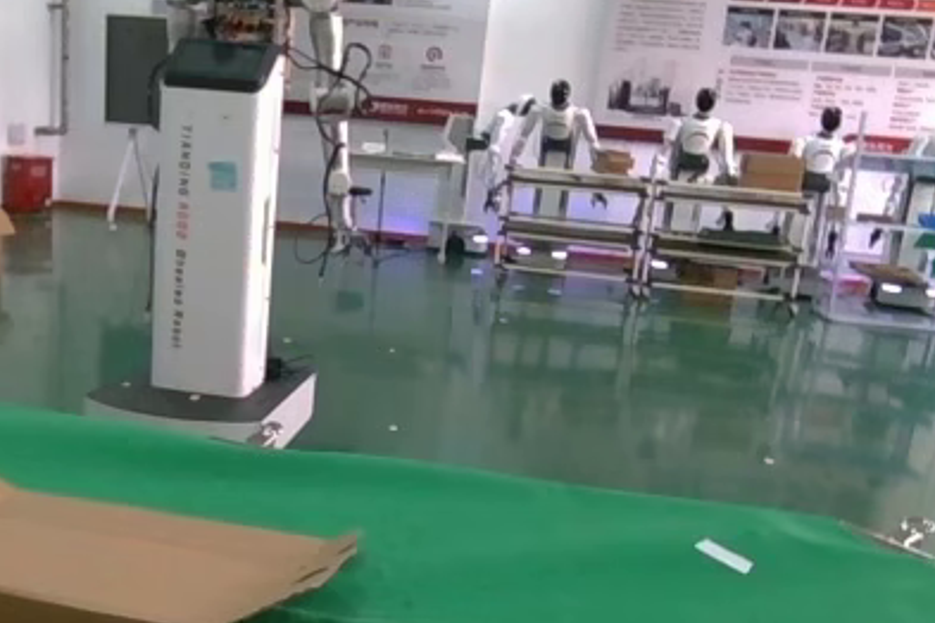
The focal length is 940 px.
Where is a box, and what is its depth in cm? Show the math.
Pixel: (767, 170)
Edges: (742, 170), (801, 175)
Size in pixels = √((801 - 742)² + (175 - 170)²) = 59 px
Real size ≈ 34.8 cm
Distance = focal length × real size / size in pixels = 940 × 34.8 / 59 = 554.4 cm
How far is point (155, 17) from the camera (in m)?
6.574
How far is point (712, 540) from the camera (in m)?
0.692
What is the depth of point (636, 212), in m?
5.953
